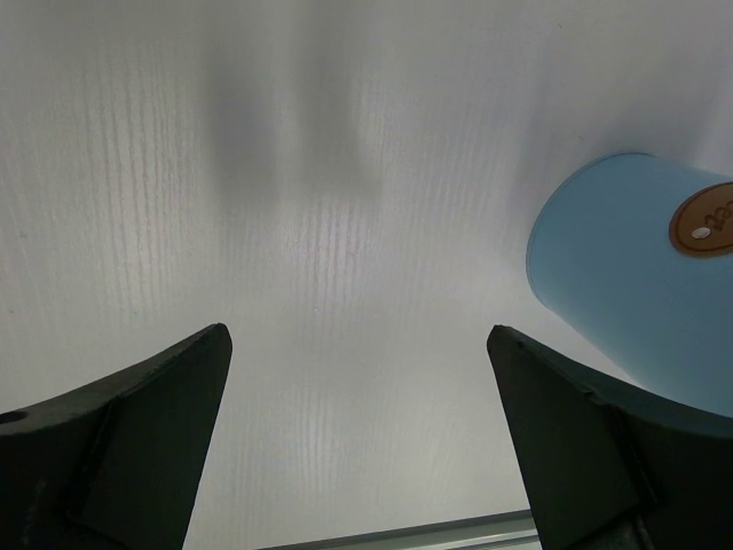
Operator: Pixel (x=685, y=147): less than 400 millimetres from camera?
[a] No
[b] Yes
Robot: b
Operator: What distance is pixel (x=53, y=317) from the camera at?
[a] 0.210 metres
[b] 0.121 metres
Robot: a
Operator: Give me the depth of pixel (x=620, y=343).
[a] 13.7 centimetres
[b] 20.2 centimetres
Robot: b
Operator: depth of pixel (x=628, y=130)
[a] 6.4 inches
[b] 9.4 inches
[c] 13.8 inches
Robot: b
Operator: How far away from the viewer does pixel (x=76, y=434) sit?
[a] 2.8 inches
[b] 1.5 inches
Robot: a
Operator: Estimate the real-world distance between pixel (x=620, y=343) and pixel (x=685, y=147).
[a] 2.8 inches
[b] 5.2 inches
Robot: b
